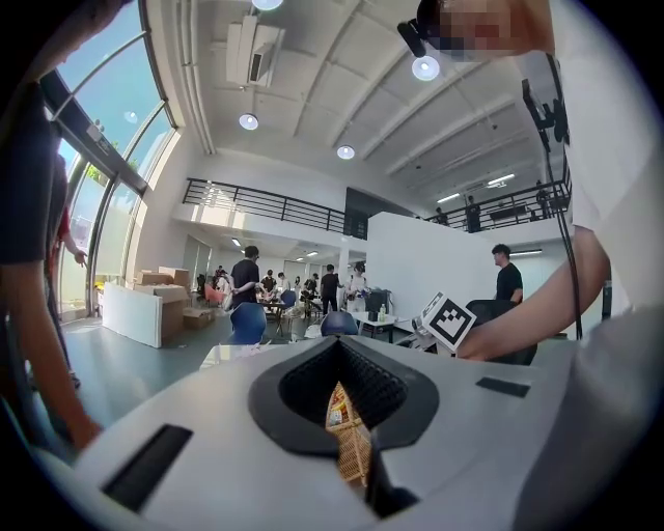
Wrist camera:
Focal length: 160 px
Query: the point at (404, 210) or the point at (385, 269) nearer to camera
Result: point at (385, 269)
Query: does the camera sit more than 4.2m from the point at (273, 336)
(Y/N)
Result: N
Query: Is the gap between the camera and the point at (347, 316) smaller than 0.8m? (Y/N)
Result: N
Query: The point at (347, 316) is how far from the point at (256, 154) (meters)? Leave out the unit.
Result: 5.38
Query: How far away does the point at (311, 170) sit from the point where this was shot (meters)? Leave out the unit.
Result: 4.94
Query: Camera-to-point at (271, 226) range (meters)? Leave out the unit.
Result: 4.19
Query: Estimate, in the real 3D scene, the distance from the point at (271, 226) to the point at (311, 170). [meters] Leave out the unit.
Result: 2.50
